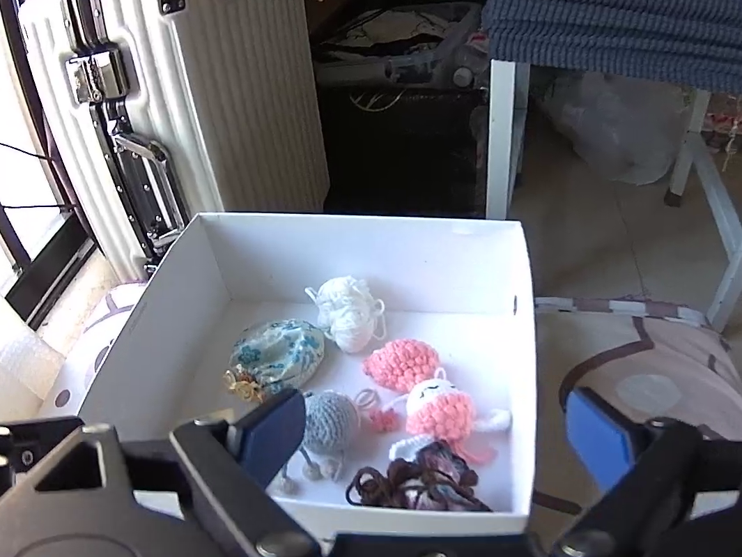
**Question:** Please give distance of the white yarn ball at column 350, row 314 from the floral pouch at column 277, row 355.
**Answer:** 7.8cm

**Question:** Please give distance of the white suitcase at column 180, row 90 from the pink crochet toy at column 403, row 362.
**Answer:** 32.1cm

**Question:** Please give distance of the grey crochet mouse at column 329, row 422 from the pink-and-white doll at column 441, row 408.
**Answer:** 8.4cm

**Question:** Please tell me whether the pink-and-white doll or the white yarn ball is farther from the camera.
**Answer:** the white yarn ball

